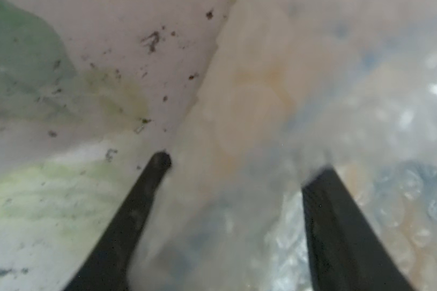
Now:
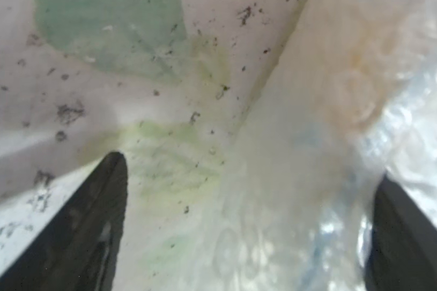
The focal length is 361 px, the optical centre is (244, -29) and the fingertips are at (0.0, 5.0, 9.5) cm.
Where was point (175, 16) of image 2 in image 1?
[54, 52]
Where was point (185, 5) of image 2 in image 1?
[65, 39]
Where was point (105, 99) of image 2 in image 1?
out of view
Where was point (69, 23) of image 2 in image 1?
out of view
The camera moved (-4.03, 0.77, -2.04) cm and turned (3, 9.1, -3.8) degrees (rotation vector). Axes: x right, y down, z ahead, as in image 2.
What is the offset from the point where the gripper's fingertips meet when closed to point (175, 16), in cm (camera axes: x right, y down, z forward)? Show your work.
Match in image 1: (54, 52)
Lens distortion: small
Without the rotation = (54, 52) rotated by (-3, -9.1, 3.8) degrees = (-36, 66)
Parallax in x = -36 - 175 = -211 px
Pixels from centre = -36 - 244 = -280 px
Depth = (focal length * move right - pixels from centre * move ahead) / parallax = (361 * (-4.03) - (-280) * (-2.04)) / (-211) = (-1454.83 - 571.2) / (-211) = -2026.03 / (-211) = 9.6 cm
Right of the camera = (x - centre x) * depth / focal length = (175 - 244) * 9.6 / 361 = -1.8 cm
Down from the camera = (y - centre y) * depth / focal length = (16 - (-29)) * 9.6 / 361 = 1.2 cm
Offset = (right, down, depth) - fingertips = (-1.8, 1.2, 9.6) - (0.0, 5.0, 9.5) = (-1.8, -3.8, 0.1) cm
Between the fingers? no
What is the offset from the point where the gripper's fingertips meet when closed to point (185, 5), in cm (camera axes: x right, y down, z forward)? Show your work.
Match in image 1: (65, 39)
Lens distortion: small
Without the rotation = (65, 39) rotated by (-3, -9.1, 3.8) degrees = (-21, 51)
Parallax in x = -21 - 185 = -206 px
Pixels from centre = -21 - 244 = -265 px
Depth = (focal length * move right - pixels from centre * move ahead) / parallax = (361 * (-4.03) - (-265) * (-2.04)) / (-206) = (-1454.83 - 540.6) / (-206) = -1995.43 / (-206) = 9.7 cm
Right of the camera = (x - centre x) * depth / focal length = (185 - 244) * 9.7 / 361 = -1.6 cm
Down from the camera = (y - centre y) * depth / focal length = (5 - (-29)) * 9.7 / 361 = 0.9 cm
Offset = (right, down, depth) - fingertips = (-1.6, 0.9, 9.7) - (0.0, 5.0, 9.5) = (-1.6, -4.1, 0.2) cm
Between the fingers? no
